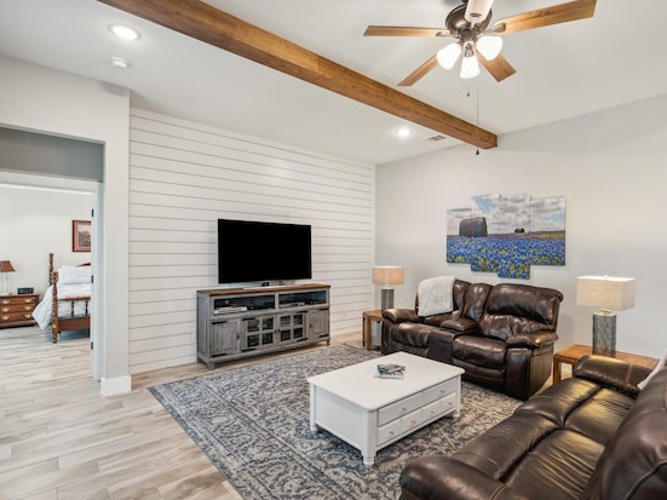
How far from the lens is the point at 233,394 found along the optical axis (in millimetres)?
3365

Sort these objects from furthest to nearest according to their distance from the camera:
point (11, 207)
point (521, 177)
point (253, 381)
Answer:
point (11, 207) > point (521, 177) > point (253, 381)

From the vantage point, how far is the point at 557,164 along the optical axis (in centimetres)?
404

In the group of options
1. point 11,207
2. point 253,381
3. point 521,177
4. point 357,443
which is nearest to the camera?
point 357,443

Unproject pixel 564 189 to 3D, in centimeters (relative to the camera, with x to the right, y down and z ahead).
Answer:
(266, -69, 399)

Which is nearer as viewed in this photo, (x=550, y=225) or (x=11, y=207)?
(x=550, y=225)

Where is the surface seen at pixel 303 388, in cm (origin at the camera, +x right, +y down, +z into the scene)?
(-28, 132, 348)

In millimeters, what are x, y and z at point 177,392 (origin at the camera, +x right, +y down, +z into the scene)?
(-1443, 1329, 3433)

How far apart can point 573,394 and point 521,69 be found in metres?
2.51

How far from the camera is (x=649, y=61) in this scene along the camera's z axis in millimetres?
2719

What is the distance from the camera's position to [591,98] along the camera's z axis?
135 inches

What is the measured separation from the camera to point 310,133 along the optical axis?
471 cm

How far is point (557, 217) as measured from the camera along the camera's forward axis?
402 centimetres

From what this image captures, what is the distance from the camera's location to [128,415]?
3008 millimetres

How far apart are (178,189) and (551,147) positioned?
14.4ft

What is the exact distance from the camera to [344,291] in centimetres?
591

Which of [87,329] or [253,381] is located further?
[87,329]

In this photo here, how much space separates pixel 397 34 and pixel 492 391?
3.09 meters

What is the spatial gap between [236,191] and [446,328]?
308 cm

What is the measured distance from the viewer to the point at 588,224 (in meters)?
3.80

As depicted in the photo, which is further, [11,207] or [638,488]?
[11,207]

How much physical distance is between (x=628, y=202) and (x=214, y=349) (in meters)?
4.67

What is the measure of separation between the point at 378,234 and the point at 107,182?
13.2ft
